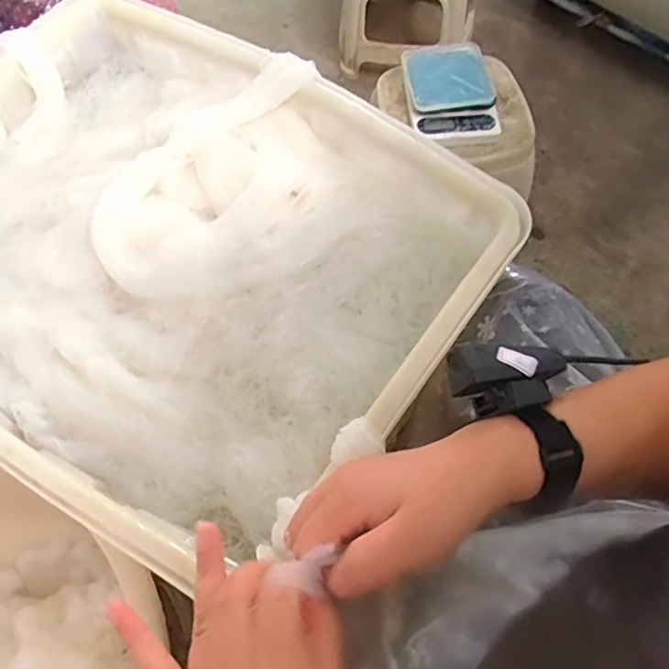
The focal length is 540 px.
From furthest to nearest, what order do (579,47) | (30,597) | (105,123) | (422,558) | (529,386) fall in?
1. (579,47)
2. (105,123)
3. (30,597)
4. (529,386)
5. (422,558)

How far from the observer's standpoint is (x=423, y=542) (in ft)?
0.913

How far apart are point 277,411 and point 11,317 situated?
322 millimetres

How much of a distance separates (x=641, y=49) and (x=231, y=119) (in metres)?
0.875

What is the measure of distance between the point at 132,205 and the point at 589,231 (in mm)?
828

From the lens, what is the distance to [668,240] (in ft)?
3.312

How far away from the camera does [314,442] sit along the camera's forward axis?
534mm

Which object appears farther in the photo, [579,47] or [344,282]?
[579,47]

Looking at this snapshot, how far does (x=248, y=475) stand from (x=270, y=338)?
14.8 centimetres

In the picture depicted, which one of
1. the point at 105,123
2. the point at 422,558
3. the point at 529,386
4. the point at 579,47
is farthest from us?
the point at 579,47

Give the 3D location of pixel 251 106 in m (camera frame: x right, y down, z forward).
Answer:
(-0.099, -0.273, 0.647)

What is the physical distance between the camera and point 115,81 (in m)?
0.768

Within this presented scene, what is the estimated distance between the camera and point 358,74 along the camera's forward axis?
1.232 meters

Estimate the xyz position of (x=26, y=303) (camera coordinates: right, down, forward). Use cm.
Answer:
(-34.9, -3.5, 61.2)

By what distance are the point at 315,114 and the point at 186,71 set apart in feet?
0.708

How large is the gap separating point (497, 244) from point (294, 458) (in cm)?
30.0

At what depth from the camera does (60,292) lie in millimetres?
613

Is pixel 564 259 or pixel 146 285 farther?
pixel 564 259

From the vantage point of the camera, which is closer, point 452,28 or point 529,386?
point 529,386

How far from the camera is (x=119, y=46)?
0.772 metres

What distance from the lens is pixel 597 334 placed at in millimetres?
550

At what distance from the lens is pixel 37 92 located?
719 mm

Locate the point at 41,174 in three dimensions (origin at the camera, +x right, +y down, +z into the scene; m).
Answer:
(-0.372, -0.203, 0.686)
